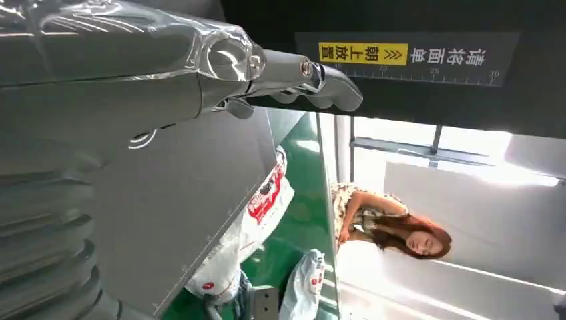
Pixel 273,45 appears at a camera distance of 33.0 centimeters.
